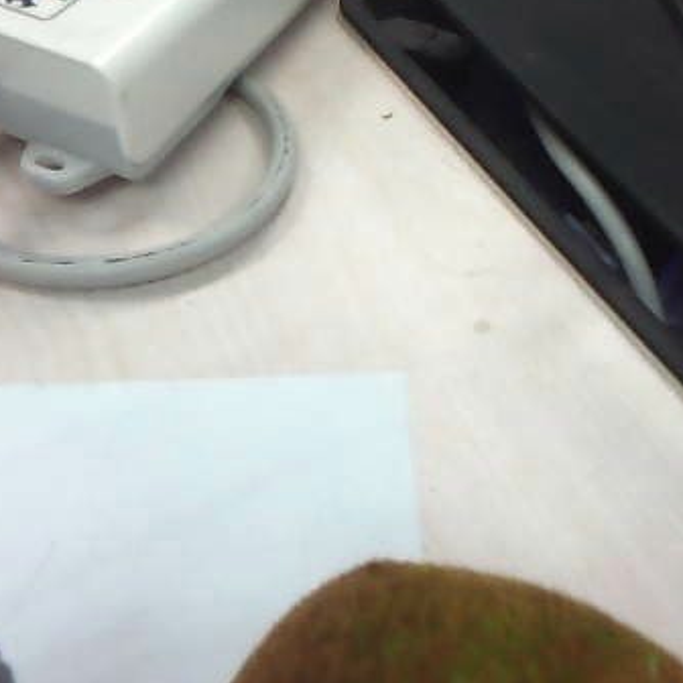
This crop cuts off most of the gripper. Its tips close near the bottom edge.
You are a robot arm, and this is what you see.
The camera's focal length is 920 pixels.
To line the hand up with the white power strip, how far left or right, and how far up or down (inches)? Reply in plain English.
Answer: You point straight at the white power strip after moving 2.7 inches to the left and 1.2 inches up.
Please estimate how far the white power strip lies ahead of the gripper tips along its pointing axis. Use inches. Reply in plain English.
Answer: Counting only the direction the gripper points, the white power strip is ahead of the jaw tips by 5.5 inches.
